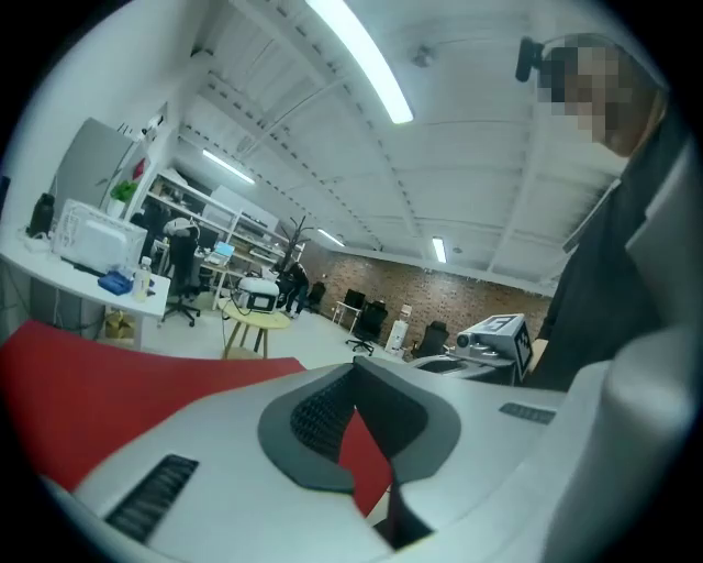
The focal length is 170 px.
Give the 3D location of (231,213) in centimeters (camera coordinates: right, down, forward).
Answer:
(-270.1, -145.9, 303.7)

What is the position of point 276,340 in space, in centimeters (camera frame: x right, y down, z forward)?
(-124.0, 97.6, 243.7)

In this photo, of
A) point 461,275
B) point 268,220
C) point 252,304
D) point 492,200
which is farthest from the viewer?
point 268,220

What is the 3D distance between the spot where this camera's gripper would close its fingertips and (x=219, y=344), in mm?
2246

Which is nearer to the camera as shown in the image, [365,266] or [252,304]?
[252,304]

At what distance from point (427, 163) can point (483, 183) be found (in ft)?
2.584

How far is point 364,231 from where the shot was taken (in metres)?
4.418

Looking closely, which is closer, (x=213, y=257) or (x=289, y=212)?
(x=213, y=257)

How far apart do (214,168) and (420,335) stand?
6.638 m

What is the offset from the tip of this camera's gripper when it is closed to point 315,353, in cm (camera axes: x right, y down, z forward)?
(-63.5, 117.7, 248.0)

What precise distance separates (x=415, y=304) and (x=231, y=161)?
5715 millimetres

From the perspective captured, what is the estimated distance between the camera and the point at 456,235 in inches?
121.98

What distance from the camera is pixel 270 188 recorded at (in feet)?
11.903

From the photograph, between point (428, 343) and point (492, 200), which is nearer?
point (492, 200)

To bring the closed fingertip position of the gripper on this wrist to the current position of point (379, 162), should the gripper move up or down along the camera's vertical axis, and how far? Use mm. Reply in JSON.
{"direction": "up", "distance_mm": 1569}

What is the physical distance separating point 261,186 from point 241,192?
2.541 feet

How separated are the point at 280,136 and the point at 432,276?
4592 mm

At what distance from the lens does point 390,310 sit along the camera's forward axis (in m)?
4.656

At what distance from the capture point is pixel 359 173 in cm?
239.3

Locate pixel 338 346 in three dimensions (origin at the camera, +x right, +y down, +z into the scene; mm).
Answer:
(-304, 1403, 3304)

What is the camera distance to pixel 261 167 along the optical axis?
281.8 centimetres

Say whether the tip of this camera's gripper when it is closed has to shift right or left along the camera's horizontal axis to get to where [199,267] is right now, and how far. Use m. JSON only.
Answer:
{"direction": "left", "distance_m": 1.919}

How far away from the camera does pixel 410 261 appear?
4.701 metres

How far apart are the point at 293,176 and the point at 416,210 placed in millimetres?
2520

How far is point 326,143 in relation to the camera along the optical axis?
76.23 inches

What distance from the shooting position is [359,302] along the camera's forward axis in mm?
4964

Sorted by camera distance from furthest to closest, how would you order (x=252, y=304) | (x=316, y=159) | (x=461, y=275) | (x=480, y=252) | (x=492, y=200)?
(x=461, y=275)
(x=480, y=252)
(x=316, y=159)
(x=492, y=200)
(x=252, y=304)
